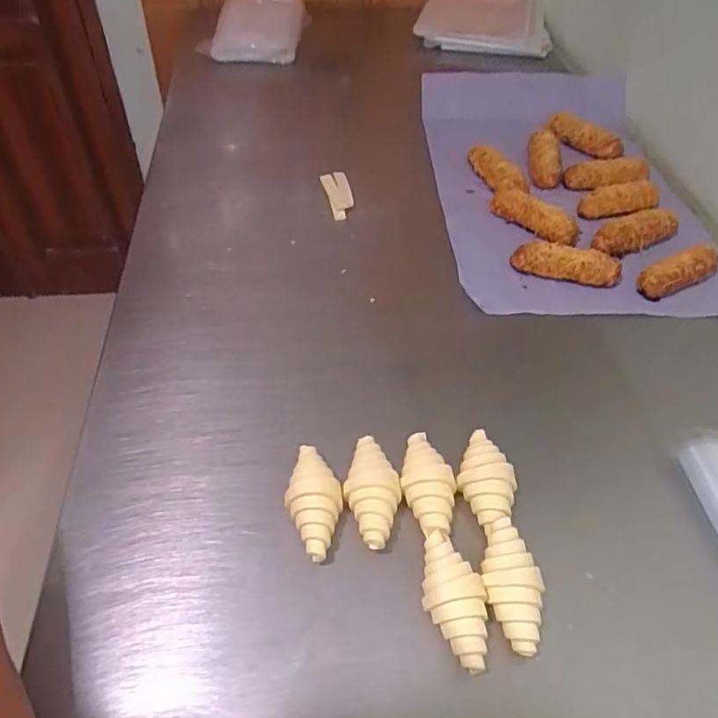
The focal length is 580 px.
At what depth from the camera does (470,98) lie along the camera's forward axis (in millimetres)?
1069

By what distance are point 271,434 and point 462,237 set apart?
1.400 ft

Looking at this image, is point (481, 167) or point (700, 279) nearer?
point (700, 279)

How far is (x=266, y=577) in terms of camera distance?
0.483 metres

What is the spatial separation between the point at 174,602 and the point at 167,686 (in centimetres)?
6.0

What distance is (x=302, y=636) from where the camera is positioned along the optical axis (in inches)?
18.02

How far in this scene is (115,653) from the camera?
1.453 ft

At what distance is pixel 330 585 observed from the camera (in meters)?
0.483

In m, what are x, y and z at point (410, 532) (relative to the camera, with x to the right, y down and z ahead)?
(0.046, 0.154, 0.517)

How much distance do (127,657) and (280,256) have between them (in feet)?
1.639

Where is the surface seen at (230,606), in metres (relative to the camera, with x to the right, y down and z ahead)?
(-0.103, 0.198, 0.468)

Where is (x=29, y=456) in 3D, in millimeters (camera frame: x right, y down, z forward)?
(-1171, 346, 2079)

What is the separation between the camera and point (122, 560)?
492 millimetres

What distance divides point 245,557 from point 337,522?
0.269ft

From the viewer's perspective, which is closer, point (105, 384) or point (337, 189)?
point (105, 384)

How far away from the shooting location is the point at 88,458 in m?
0.561

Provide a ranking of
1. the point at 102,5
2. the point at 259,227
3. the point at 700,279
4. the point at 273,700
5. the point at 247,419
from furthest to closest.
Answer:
the point at 102,5 > the point at 259,227 > the point at 700,279 > the point at 247,419 > the point at 273,700

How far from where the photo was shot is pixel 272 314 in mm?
700

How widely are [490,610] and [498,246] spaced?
1.613ft

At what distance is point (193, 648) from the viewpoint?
0.447 metres

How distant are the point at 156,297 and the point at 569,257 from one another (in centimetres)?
52.0

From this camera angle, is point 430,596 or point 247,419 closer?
point 430,596

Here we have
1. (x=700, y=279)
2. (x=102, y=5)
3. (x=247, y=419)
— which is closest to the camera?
(x=247, y=419)
